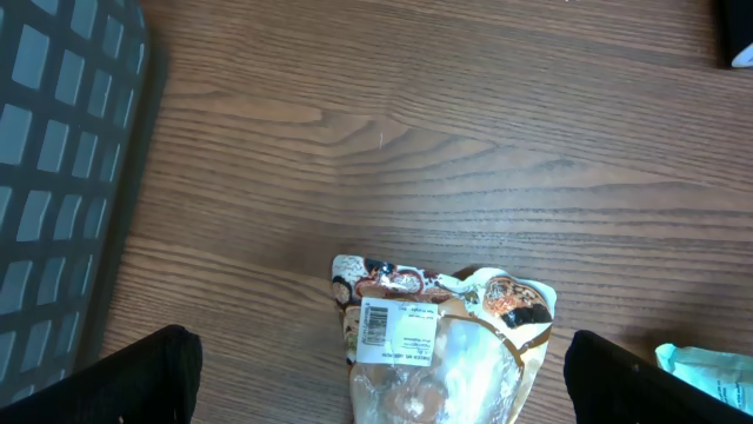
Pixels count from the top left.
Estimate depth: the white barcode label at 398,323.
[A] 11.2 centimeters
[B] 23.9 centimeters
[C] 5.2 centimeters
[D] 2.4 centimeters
[B] 23.9 centimeters
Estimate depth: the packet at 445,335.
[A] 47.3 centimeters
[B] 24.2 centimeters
[B] 24.2 centimeters
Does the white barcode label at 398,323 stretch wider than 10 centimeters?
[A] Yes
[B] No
[B] No
